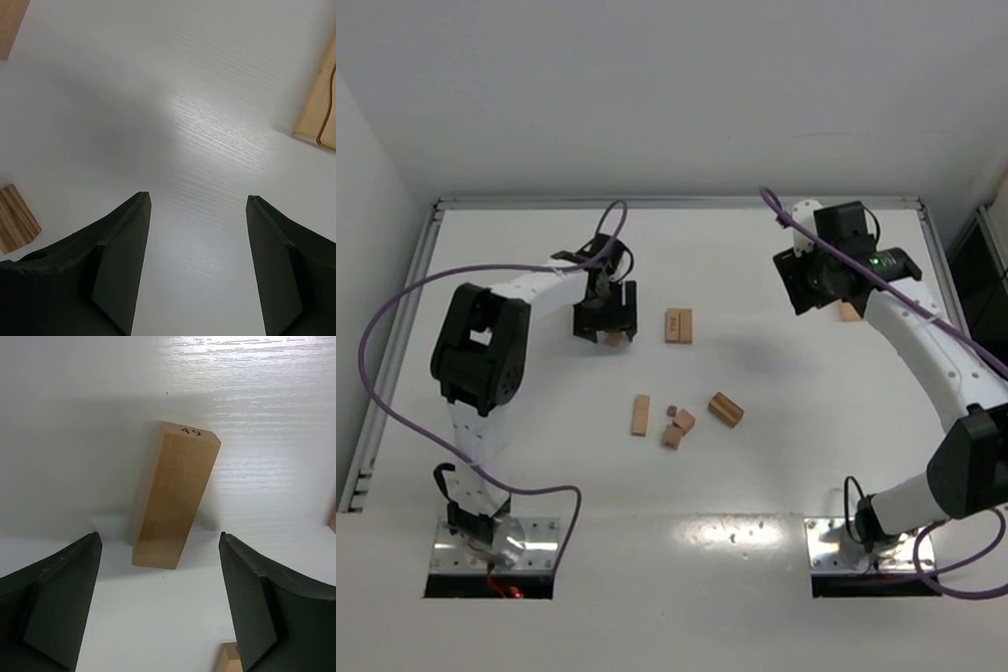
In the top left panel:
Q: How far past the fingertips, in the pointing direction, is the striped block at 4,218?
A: 6.5 cm
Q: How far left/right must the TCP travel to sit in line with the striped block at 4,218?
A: left 18.9 cm
